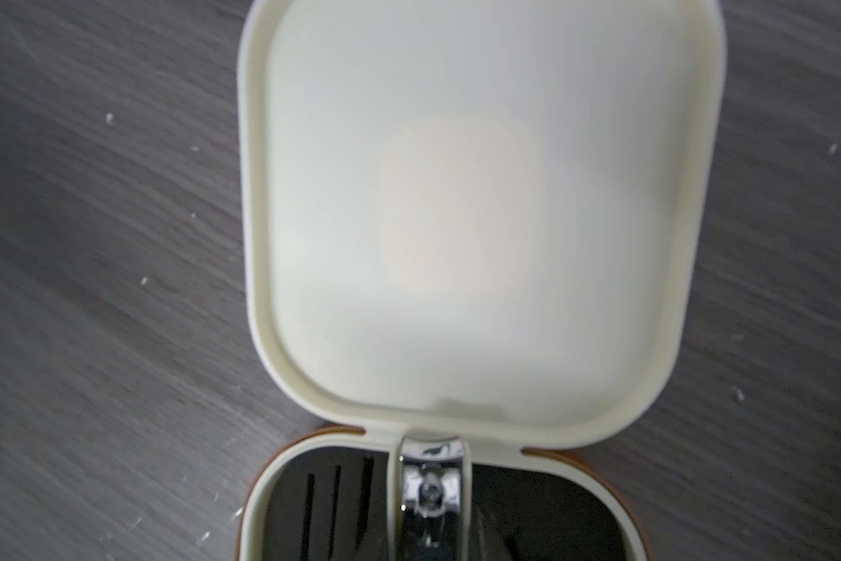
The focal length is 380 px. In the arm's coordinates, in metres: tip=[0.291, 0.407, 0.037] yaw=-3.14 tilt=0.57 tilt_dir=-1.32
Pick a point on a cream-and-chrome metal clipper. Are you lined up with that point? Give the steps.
Cream-and-chrome metal clipper: pixel (428, 501)
Going straight down, the gripper lands at: (444, 529)
Offset right in the image ~ -0.001 m
Offset up in the image ~ 0.013 m
Image right, in the arm's axes = (cos(yaw), sin(yaw)) = (cos(-3.14), sin(-3.14)) = (-1.000, -0.002)
Image up, in the arm's axes = (-sin(yaw), cos(yaw)) = (0.002, -1.000)
Move = offset right * image right + offset up * image up = -0.001 * (-1.000, -0.002) + 0.013 * (0.002, -1.000) = (0.001, -0.013) m
Goal = tip + move = (0.291, 0.407) + (0.001, -0.013) = (0.292, 0.394) m
Length of the move = sqrt(0.001**2 + (-0.013)**2) = 0.013 m
Lined up (within 0.02 m)? 0.013 < 0.02, so yes
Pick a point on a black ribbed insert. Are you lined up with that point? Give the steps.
Black ribbed insert: pixel (294, 559)
Going straight down, the gripper lands at: (444, 529)
Offset right in the image ~ -0.048 m
Offset up in the image ~ -0.017 m
Image right, in the arm's axes = (cos(yaw), sin(yaw)) = (cos(-3.14), sin(-3.14)) = (-1.000, -0.002)
Image up, in the arm's axes = (-sin(yaw), cos(yaw)) = (0.002, -1.000)
Move = offset right * image right + offset up * image up = -0.048 * (-1.000, -0.002) + (-0.017) * (0.002, -1.000) = (0.048, 0.017) m
Goal = tip + move = (0.291, 0.407) + (0.048, 0.017) = (0.339, 0.424) m
Length of the move = sqrt(0.048**2 + 0.017**2) = 0.051 m
Lined up (within 0.02 m)? 0.051 >= 0.02, so no
